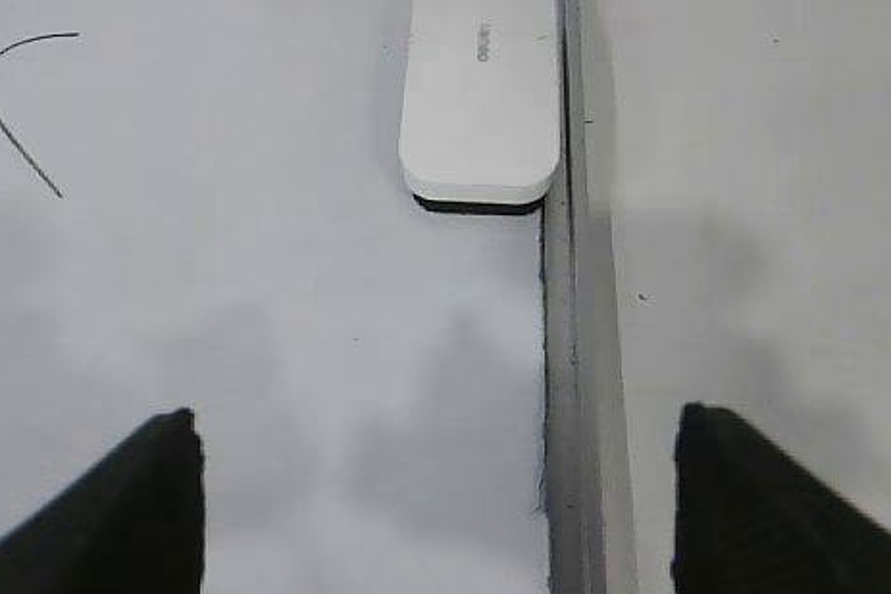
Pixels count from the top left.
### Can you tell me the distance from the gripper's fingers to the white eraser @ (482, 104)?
roughly 10.5 in

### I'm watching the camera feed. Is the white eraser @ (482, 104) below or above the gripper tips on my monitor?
above

